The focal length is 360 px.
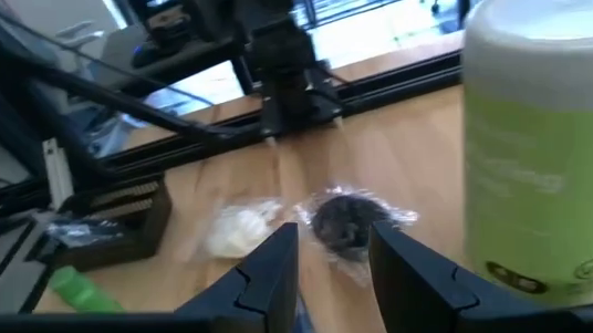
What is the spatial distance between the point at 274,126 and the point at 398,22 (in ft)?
9.215

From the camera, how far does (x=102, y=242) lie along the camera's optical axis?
41.7cm

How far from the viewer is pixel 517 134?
0.183 metres

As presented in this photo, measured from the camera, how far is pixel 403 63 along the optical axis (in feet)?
1.983

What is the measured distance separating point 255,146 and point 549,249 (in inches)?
16.48

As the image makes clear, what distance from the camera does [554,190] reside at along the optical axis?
18.9 cm

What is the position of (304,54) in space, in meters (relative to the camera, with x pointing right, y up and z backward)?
(0.012, 0.152, -0.491)

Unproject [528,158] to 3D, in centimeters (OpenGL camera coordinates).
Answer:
(12.3, 0.4, -18.6)

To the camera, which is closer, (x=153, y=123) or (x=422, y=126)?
(x=422, y=126)

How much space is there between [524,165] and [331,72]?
1.590 feet

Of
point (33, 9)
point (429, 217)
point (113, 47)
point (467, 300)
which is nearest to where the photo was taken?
point (467, 300)

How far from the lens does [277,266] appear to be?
0.074 meters

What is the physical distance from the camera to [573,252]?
0.214 metres

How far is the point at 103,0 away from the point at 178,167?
308.3 centimetres

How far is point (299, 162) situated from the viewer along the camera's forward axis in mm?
498

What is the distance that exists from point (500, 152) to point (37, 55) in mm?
563

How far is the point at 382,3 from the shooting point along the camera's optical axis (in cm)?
339.5

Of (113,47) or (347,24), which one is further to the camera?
(347,24)

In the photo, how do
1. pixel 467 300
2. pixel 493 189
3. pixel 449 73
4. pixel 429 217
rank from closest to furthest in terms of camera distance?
pixel 467 300, pixel 493 189, pixel 429 217, pixel 449 73

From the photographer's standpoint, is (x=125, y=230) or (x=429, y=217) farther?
(x=125, y=230)

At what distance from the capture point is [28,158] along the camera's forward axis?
2.366 m

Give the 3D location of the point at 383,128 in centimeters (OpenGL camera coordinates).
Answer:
(12.2, 5.3, -50.1)

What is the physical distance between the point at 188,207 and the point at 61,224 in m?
0.149
